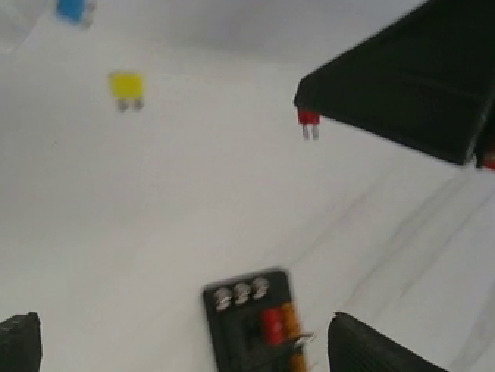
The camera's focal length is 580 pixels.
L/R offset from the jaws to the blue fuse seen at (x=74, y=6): 2 inches left
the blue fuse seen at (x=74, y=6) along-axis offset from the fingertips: 8 inches
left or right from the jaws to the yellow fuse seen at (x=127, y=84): left
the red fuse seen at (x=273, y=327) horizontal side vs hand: right
